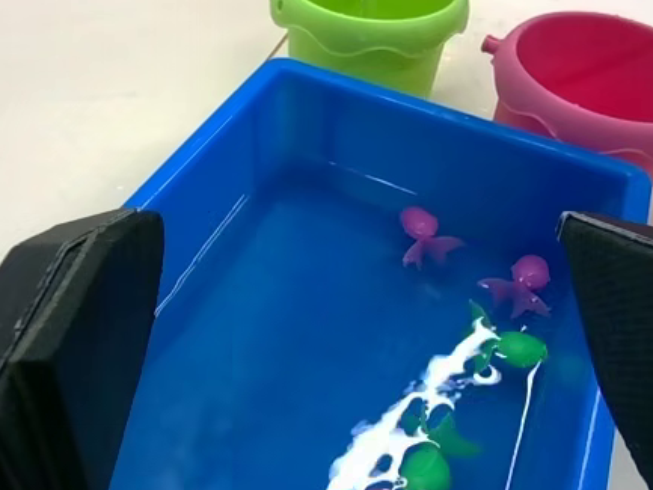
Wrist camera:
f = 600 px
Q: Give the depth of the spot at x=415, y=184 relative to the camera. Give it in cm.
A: 31.4 cm
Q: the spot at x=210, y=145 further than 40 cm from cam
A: Nope
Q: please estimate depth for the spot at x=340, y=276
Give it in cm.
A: 29.7 cm
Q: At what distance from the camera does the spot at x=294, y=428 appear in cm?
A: 23.8 cm
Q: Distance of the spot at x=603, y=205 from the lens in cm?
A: 27.1 cm
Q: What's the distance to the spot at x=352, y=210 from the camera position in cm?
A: 33.1 cm
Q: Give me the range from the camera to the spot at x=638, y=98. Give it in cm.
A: 33.6 cm
